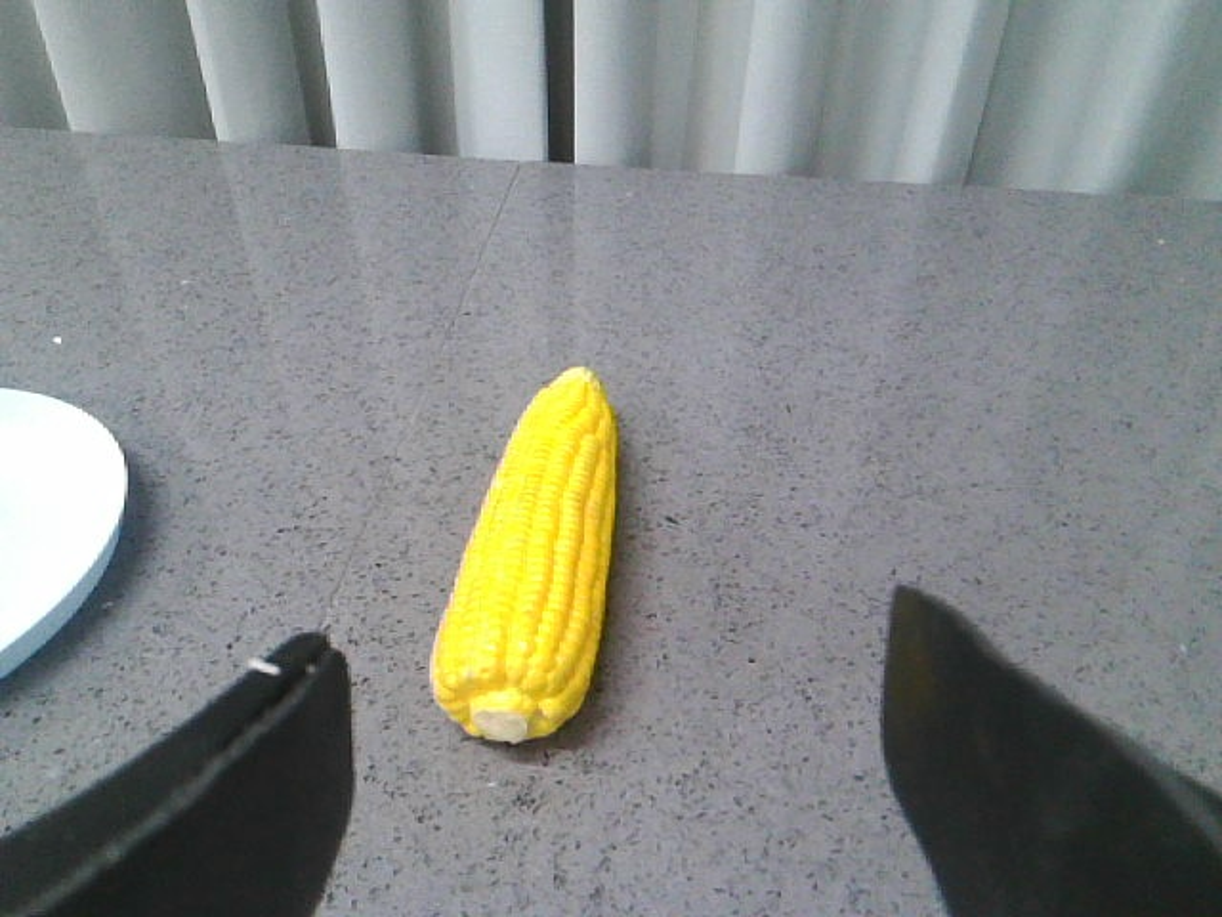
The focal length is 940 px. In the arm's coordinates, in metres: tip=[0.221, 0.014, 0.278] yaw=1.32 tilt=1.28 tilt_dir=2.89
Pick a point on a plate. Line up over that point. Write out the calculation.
Plate: pixel (62, 459)
Spot straight below the gripper: below the image
Error right in the image: about -0.231 m
Error up in the image: about 0.231 m
Image right, in the arm's axes = (cos(yaw), sin(yaw)) = (cos(1.32), sin(1.32)) = (0.248, 0.969)
Image up, in the arm's axes = (-sin(yaw), cos(yaw)) = (-0.969, 0.248)
Move = error right * image right + error up * image up = -0.231 * (0.248, 0.969) + 0.231 * (-0.969, 0.248) = (-0.281, -0.167) m
New position = tip + move = (0.221, 0.014) + (-0.281, -0.167) = (-0.060, -0.153) m
Length of the move = sqrt((-0.281)^2 + (-0.167)^2) = 0.327 m
Lined up to begin with (within 0.02 m)? 0.327 >= 0.02, so no
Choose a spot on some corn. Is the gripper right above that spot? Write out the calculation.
Corn: pixel (516, 648)
Spot straight below the gripper: below the image
Error right in the image: about -0.033 m
Error up in the image: about 0.111 m
Image right, in the arm's axes = (cos(yaw), sin(yaw)) = (cos(1.32), sin(1.32)) = (0.248, 0.969)
Image up, in the arm's axes = (-sin(yaw), cos(yaw)) = (-0.969, 0.248)
Move = error right * image right + error up * image up = -0.033 * (0.248, 0.969) + 0.111 * (-0.969, 0.248) = (-0.116, -0.004) m
New position = tip + move = (0.221, 0.014) + (-0.116, -0.004) = (0.105, 0.010) m
Length of the move = sqrt((-0.116)^2 + (-0.004)^2) = 0.116 m
Lined up (within 0.02 m)? 0.116 >= 0.02, so no
